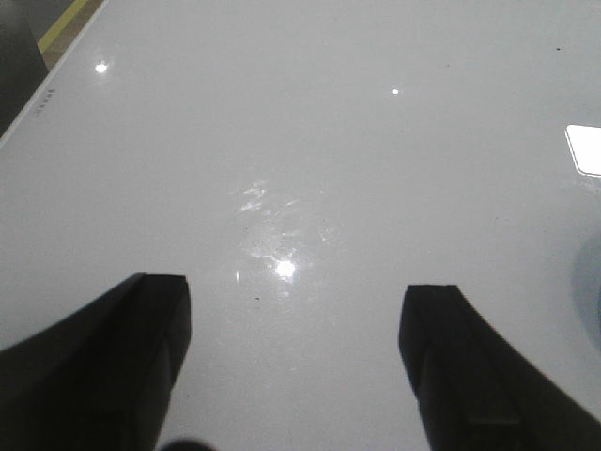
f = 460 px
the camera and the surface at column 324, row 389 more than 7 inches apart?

yes

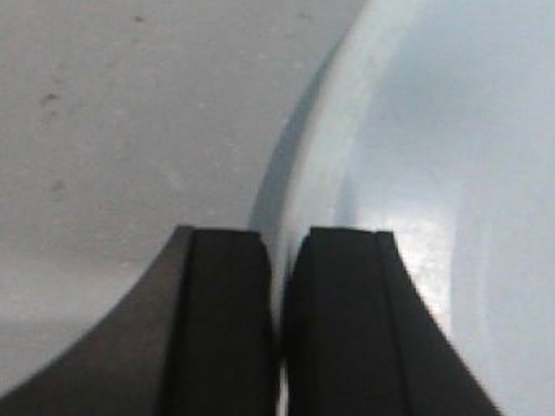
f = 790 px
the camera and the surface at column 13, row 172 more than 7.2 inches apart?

no

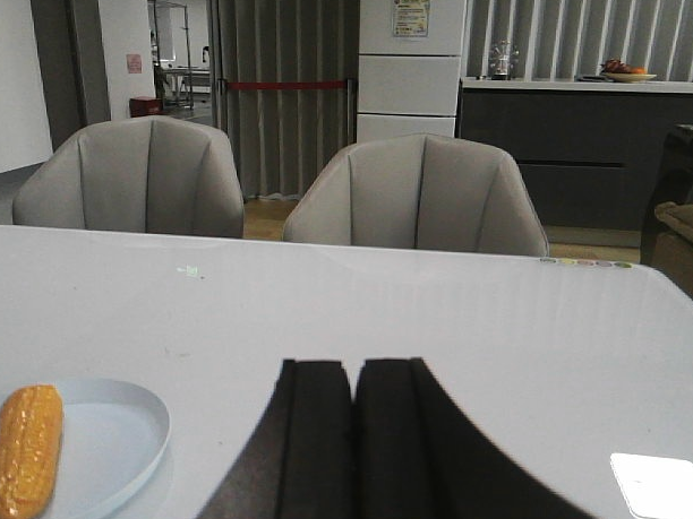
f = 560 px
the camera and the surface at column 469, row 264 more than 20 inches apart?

yes

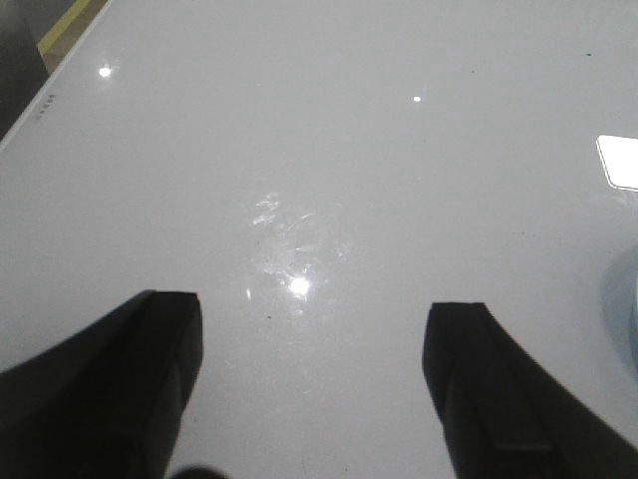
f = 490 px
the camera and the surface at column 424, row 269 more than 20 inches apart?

no

